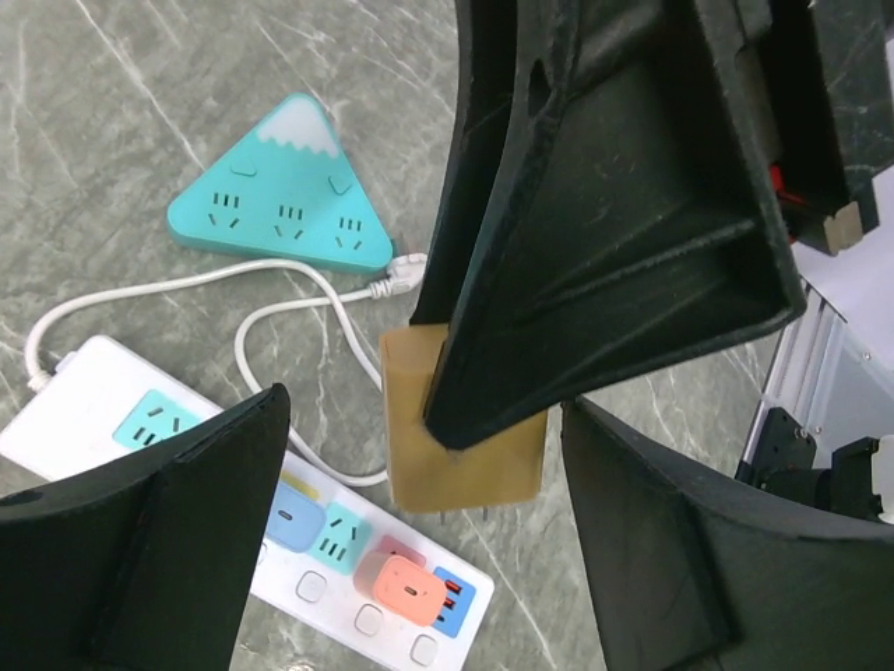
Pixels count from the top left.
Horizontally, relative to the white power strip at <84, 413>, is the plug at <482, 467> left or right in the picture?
right

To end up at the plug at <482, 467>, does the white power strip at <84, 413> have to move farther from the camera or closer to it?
closer

